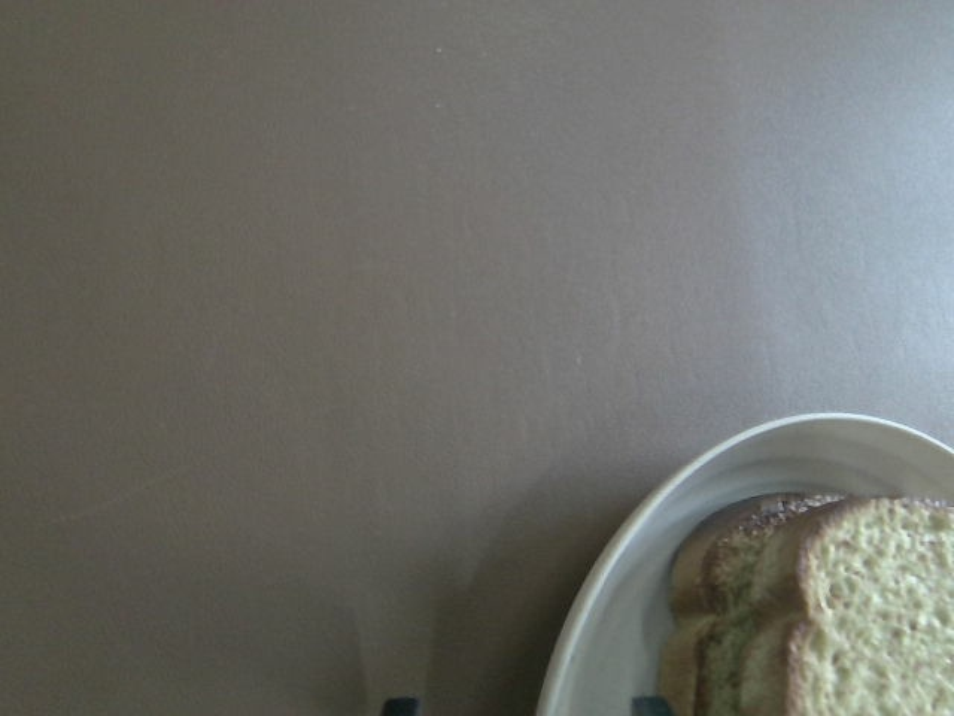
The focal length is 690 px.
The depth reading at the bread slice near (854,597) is 15.9 centimetres.
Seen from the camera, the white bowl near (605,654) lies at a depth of 17.4 centimetres.
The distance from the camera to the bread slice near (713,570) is 17.7 centimetres.
